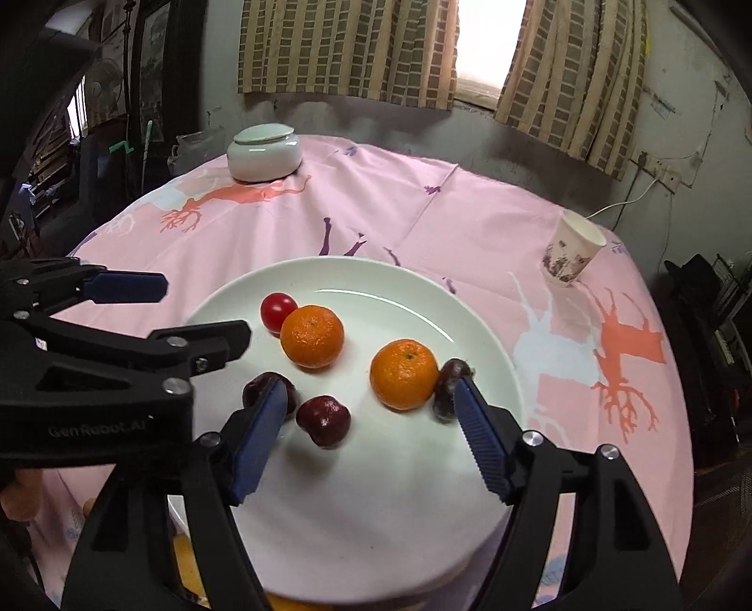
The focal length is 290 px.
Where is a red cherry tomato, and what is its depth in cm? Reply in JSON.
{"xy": [278, 307], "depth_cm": 21.2}
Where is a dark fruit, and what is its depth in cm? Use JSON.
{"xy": [449, 375], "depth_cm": 17.4}
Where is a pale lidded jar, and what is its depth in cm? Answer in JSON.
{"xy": [263, 152], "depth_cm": 40.0}
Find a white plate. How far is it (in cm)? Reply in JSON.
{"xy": [376, 540], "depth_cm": 13.0}
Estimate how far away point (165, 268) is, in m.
0.272
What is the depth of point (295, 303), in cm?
22.1
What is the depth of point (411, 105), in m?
0.767
